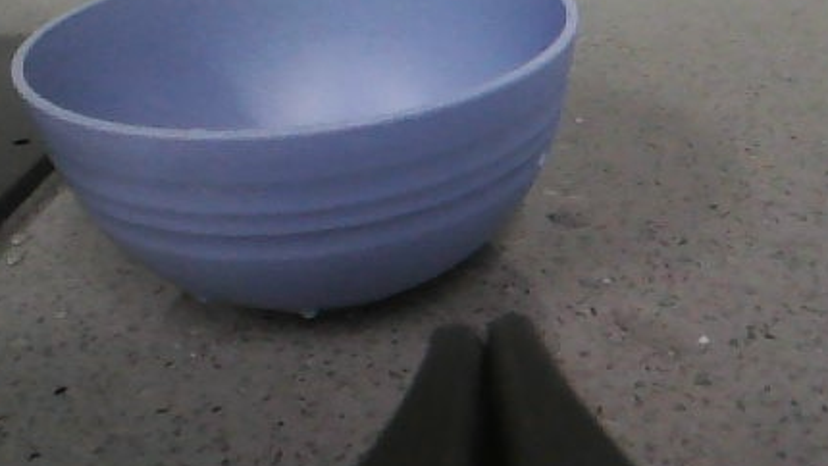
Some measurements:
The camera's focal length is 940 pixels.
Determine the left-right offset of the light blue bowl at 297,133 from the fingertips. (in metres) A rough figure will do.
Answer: left by 0.04
